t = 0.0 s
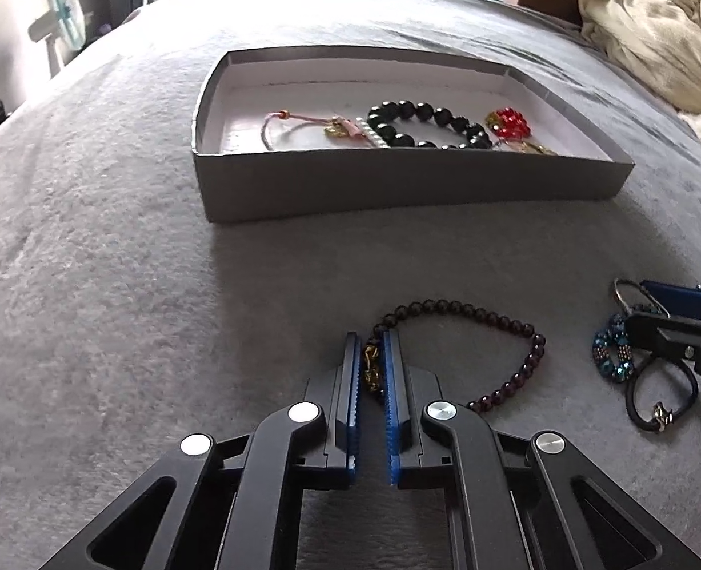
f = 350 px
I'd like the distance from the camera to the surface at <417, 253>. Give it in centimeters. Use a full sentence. From where the picture was taken, the surface at <417, 253> is about 15.7 cm away.
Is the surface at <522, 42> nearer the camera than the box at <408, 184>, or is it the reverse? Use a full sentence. Between the surface at <522, 42> and the box at <408, 184>, the one that comes first in depth is the box at <408, 184>.
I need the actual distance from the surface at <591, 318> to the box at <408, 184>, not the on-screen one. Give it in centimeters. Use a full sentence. The surface at <591, 318> and the box at <408, 184> sit about 11.3 cm from each other.
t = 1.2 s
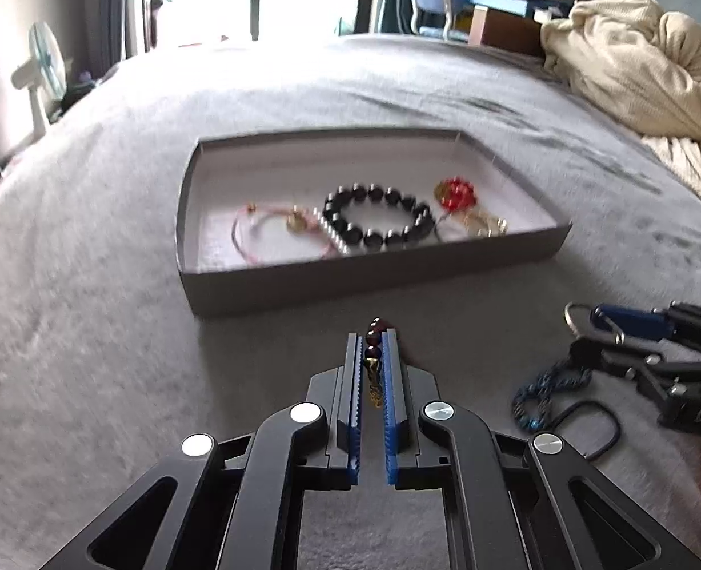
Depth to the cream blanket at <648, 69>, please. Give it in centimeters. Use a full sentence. The depth of the cream blanket at <648, 69> is 56.5 cm.
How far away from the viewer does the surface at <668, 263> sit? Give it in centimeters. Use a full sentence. The depth at the surface at <668, 263> is 28.5 cm.
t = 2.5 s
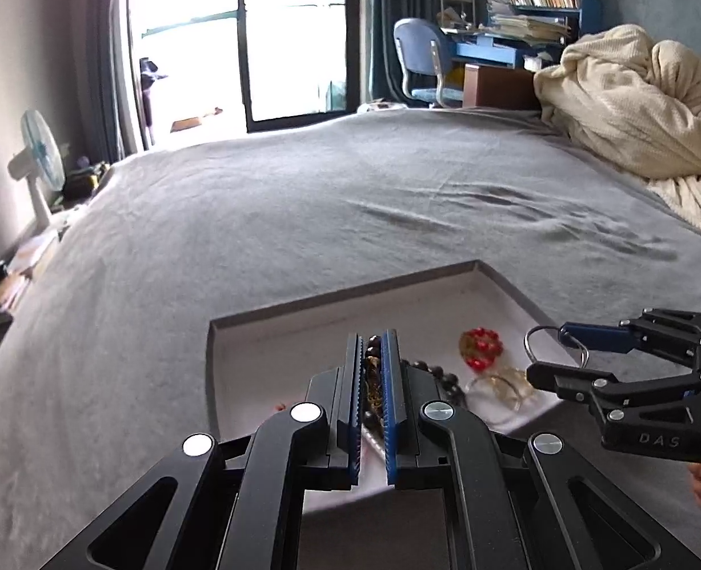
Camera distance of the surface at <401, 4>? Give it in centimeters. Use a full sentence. The distance from the camera to the surface at <401, 4> is 176.6 cm.
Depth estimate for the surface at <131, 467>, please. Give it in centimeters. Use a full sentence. In camera coordinates, the surface at <131, 467> has a depth of 21.3 cm.
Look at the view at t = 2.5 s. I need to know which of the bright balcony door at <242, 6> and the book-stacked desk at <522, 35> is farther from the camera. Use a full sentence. Of the bright balcony door at <242, 6> and the book-stacked desk at <522, 35>, the one with the larger depth is the bright balcony door.
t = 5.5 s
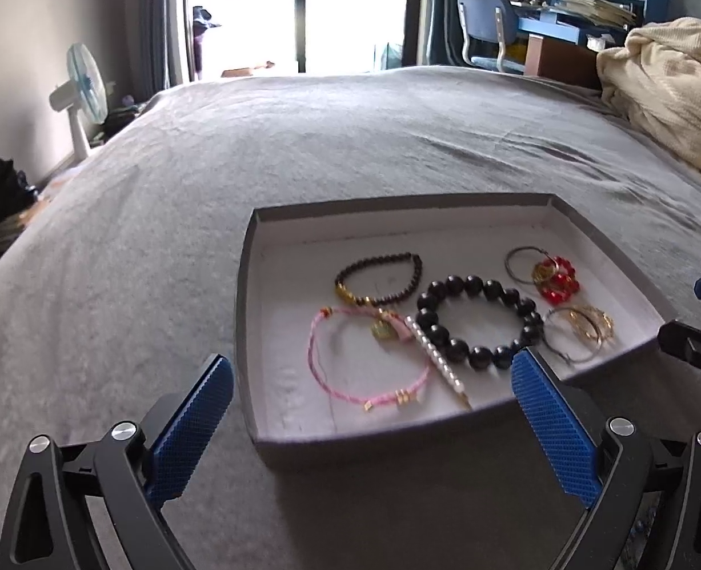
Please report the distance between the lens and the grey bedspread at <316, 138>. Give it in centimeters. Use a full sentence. Looking through the camera, the grey bedspread at <316, 138> is about 47.7 cm away.
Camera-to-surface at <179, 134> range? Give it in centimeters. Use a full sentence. From where the picture was taken, the surface at <179, 134> is about 51.0 cm away.
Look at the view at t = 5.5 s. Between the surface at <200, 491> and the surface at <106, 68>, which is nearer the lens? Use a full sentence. Between the surface at <106, 68> and the surface at <200, 491>, the one more in the foreground is the surface at <200, 491>.
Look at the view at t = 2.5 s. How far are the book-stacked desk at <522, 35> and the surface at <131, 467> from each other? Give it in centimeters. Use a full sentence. distance from the book-stacked desk at <522, 35> to the surface at <131, 467> is roughly 160.1 cm
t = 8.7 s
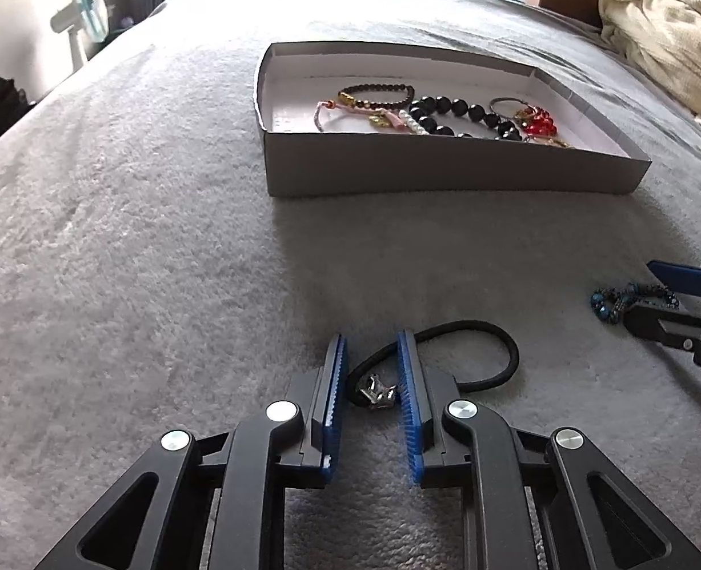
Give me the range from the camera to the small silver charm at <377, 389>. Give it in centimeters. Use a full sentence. The camera's distance to the small silver charm at <377, 389> comes out to 11.2 cm.
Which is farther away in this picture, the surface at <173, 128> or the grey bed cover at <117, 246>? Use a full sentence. Between the surface at <173, 128> and the grey bed cover at <117, 246>, the more distant from the lens is the surface at <173, 128>.
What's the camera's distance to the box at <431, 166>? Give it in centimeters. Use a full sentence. From the viewpoint of this photo, the box at <431, 166> is 17.1 cm away.
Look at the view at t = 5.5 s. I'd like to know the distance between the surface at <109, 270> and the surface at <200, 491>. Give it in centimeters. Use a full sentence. The actual distance between the surface at <109, 270> and the surface at <200, 491> is close to 21.0 cm.
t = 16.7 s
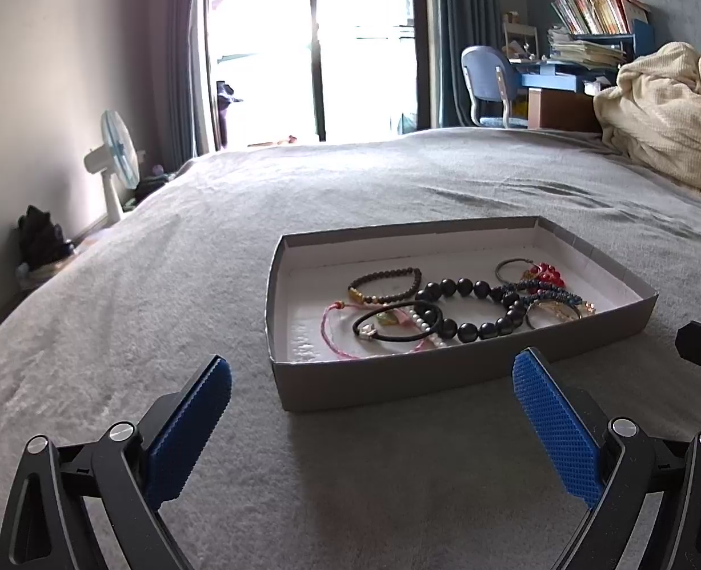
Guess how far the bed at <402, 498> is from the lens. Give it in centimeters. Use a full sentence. The bed at <402, 498> appears at a camera distance of 14.1 cm.
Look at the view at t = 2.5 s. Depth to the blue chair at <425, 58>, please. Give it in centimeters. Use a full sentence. Along the camera's viewing axis, the blue chair at <425, 58> is 123.6 cm out.
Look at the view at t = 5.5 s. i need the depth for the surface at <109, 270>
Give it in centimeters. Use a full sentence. The distance from the camera to the surface at <109, 270> is 25.5 cm.
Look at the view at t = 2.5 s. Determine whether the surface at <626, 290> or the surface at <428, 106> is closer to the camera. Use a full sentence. Of the surface at <626, 290> and the surface at <428, 106>, the lower depth value goes to the surface at <626, 290>.
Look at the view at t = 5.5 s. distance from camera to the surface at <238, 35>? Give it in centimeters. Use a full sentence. The z-distance from the camera to the surface at <238, 35> is 217.4 cm.
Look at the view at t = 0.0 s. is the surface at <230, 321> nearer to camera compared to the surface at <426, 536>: No
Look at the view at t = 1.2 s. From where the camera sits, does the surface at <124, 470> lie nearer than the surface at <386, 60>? Yes
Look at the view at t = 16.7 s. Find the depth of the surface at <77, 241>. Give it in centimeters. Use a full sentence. The estimated depth of the surface at <77, 241> from the camera is 133.0 cm.
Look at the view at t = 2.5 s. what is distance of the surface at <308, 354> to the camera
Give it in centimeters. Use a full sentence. Looking through the camera, the surface at <308, 354> is about 31.9 cm away.
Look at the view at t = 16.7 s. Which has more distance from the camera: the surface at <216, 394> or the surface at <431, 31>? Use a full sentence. Comparing the surface at <216, 394> and the surface at <431, 31>, the more distant object is the surface at <431, 31>.
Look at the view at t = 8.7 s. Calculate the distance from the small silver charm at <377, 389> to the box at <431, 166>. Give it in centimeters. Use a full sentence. The distance of the small silver charm at <377, 389> from the box at <431, 166> is about 11.7 cm.
